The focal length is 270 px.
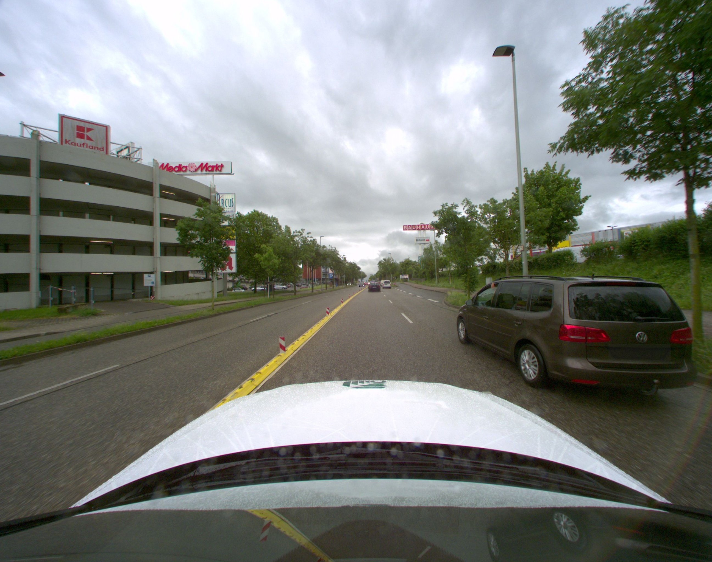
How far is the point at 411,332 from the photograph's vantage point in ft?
26.1

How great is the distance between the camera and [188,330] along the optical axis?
10263 mm

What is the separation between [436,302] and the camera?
62.1 feet

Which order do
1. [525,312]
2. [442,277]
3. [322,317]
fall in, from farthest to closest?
1. [442,277]
2. [322,317]
3. [525,312]

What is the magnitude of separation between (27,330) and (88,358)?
9.30 meters

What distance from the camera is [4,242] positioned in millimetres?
21892

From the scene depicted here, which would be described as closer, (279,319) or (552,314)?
(552,314)

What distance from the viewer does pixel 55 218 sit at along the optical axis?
828 inches

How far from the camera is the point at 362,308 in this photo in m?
15.0

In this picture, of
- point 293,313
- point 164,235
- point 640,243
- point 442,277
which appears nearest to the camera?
point 293,313

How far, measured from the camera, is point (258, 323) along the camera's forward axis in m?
10.9

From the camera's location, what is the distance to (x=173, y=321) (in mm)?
11728

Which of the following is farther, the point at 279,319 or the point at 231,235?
the point at 231,235

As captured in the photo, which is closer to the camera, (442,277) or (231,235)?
(231,235)

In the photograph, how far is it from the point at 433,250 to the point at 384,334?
149ft

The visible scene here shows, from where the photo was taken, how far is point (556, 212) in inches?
943

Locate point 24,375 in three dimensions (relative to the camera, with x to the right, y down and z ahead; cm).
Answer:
(-662, 187, 524)

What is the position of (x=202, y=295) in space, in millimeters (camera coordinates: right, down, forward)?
(-18315, 1825, 30700)

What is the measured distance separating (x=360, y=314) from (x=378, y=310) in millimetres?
1570

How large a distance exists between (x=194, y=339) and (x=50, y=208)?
27.4m

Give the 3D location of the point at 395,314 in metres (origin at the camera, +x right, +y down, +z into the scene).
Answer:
(1.58, 1.59, 12.20)

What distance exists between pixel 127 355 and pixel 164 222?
102 ft

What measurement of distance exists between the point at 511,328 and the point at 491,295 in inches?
45.2
